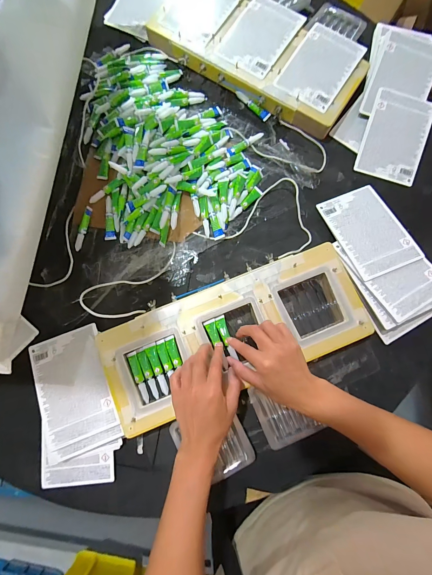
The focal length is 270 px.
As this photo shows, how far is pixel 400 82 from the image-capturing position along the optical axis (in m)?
0.51

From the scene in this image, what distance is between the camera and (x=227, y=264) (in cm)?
48.5

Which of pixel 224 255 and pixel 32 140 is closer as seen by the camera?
pixel 32 140

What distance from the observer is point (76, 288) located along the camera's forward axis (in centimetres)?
48.0

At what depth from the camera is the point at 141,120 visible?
1.645 feet

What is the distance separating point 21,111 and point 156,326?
343 millimetres

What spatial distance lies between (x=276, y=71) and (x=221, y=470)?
0.71 metres

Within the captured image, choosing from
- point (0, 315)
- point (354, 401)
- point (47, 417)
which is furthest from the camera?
point (47, 417)

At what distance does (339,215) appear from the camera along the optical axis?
1.614ft

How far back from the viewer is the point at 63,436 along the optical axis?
0.41 metres

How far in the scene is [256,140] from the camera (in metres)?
0.52

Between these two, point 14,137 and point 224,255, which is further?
point 224,255

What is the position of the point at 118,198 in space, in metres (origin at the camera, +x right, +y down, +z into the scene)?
(-0.181, -0.166, 0.492)

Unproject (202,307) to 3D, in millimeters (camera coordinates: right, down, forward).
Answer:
(-22, 33, 435)

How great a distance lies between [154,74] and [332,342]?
0.62m

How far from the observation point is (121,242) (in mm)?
481

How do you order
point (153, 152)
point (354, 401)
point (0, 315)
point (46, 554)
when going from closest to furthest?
point (0, 315), point (354, 401), point (153, 152), point (46, 554)

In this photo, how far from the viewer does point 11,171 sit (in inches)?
13.32

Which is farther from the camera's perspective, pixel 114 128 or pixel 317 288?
pixel 114 128

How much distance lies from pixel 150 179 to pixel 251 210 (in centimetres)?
19.2

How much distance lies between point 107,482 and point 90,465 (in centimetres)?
3.7

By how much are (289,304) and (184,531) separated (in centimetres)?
33.2

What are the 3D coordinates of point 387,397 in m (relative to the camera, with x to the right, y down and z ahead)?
(0.286, 0.185, 0.443)
